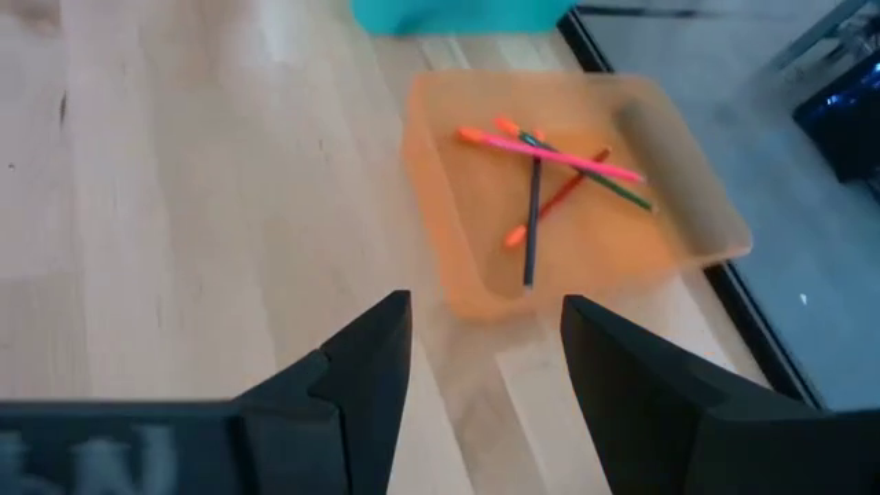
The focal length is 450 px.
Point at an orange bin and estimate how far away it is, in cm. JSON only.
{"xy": [612, 246], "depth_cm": 40.0}
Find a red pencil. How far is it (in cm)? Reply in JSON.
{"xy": [517, 233], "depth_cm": 36.4}
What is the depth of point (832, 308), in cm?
176.1
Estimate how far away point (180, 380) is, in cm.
25.5
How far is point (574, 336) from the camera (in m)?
0.098
